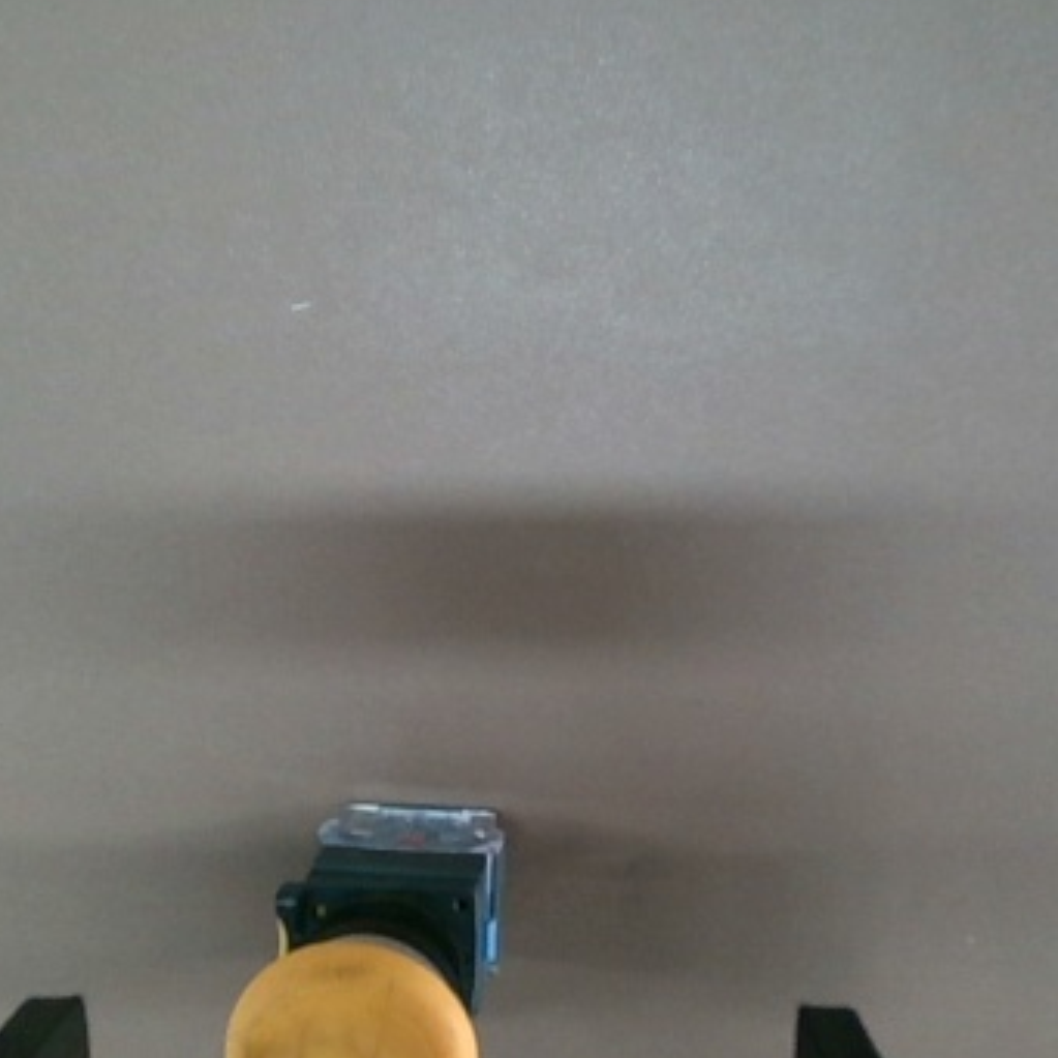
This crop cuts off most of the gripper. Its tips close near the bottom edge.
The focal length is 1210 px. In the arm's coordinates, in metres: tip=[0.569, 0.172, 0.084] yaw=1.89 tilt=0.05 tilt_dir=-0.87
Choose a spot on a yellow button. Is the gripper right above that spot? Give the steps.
Yellow button: pixel (355, 1056)
Spot straight below the gripper: (482, 896)
Error right in the picture ≈ -0.016 m
Error up in the picture ≈ -0.010 m
Picture right, in the arm's axes = (cos(yaw), sin(yaw)) = (cos(1.89), sin(1.89)) = (-0.314, 0.949)
Picture up, in the arm's axes = (-sin(yaw), cos(yaw)) = (-0.949, -0.314)
Move = error right × picture right + error up × picture up = -0.016 × (-0.314, 0.949) + (-0.010) × (-0.949, -0.314) = (0.015, -0.012) m
Target = tip + move = (0.569, 0.172) + (0.015, -0.012) = (0.584, 0.160) m
Distance to move = √(0.015² + (-0.012)²) = 0.019 m
Lined up (within 0.02 m)? 0.019 < 0.02, so yes
